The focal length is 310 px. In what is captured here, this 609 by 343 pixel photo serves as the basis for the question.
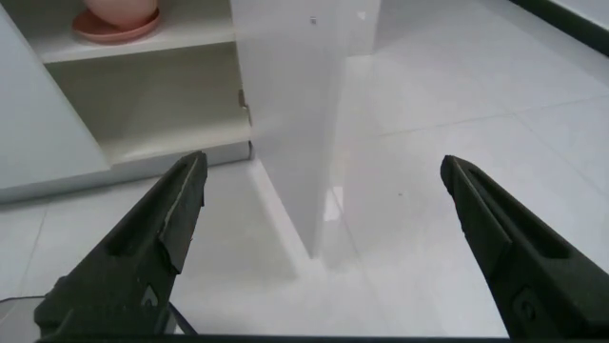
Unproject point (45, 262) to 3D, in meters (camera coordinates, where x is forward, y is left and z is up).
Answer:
(0.741, 0.625, -0.215)

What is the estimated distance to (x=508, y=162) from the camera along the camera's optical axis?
3.287 ft

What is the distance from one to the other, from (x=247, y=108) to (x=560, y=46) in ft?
5.342

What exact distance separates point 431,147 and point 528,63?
80.3 cm

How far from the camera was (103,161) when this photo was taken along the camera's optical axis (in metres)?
0.759

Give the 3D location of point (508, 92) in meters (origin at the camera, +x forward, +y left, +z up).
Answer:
(1.248, -0.818, 0.322)

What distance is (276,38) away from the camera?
0.435 m

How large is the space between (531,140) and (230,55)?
1.078 m

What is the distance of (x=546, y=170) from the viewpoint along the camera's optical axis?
989mm

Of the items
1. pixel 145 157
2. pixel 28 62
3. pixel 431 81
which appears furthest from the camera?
pixel 431 81

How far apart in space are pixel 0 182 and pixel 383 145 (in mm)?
1029

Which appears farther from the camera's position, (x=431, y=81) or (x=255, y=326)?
(x=431, y=81)

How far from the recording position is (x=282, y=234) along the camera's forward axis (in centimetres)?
80.3

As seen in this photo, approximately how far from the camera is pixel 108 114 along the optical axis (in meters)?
0.876

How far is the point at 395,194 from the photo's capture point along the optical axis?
0.899 meters

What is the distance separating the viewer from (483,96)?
4.013ft

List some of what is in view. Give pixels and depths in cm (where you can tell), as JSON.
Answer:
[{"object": "bowl", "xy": [120, 11]}, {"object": "open door", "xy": [284, 105], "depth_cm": 48.9}]

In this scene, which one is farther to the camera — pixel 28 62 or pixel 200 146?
pixel 200 146
